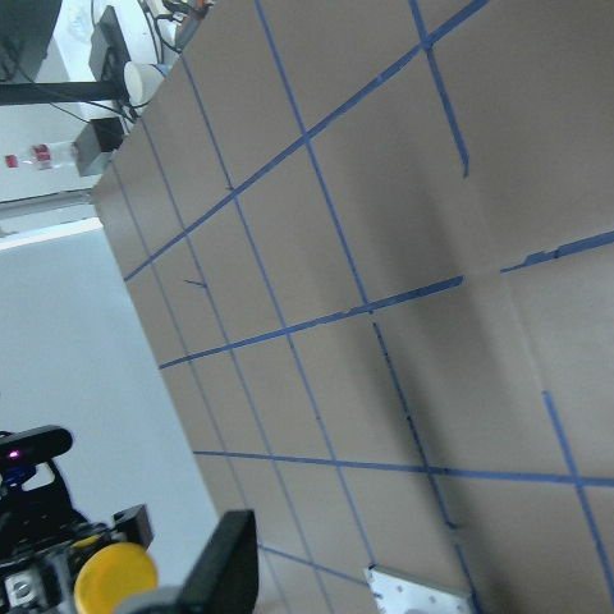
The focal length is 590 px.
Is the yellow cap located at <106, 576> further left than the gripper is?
Yes.

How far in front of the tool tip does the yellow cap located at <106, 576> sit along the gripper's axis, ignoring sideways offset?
Something like 14.5 centimetres.

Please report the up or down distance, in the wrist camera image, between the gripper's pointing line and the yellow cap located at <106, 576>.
10.1 centimetres down in the tool frame.

